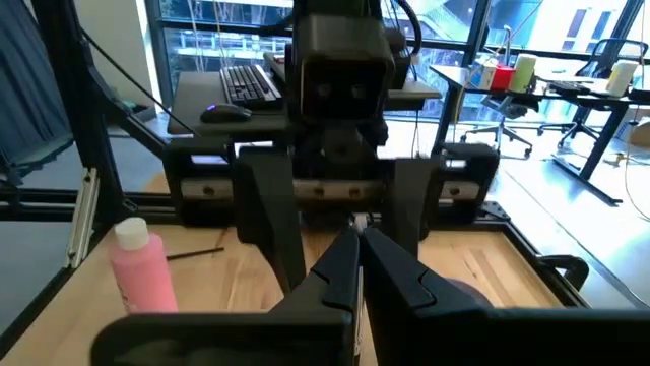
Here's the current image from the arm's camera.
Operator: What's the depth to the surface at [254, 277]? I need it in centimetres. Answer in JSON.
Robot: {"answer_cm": 49.4}
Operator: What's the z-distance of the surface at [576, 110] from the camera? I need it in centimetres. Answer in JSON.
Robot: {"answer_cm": 358.7}
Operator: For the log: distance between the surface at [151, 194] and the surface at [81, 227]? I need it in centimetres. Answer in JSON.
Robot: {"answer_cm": 13.8}
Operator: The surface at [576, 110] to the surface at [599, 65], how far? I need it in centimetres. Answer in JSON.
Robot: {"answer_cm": 48.4}
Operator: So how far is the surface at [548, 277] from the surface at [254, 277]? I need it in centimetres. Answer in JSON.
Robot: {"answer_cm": 47.1}
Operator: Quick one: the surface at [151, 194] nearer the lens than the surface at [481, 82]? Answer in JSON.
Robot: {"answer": true}
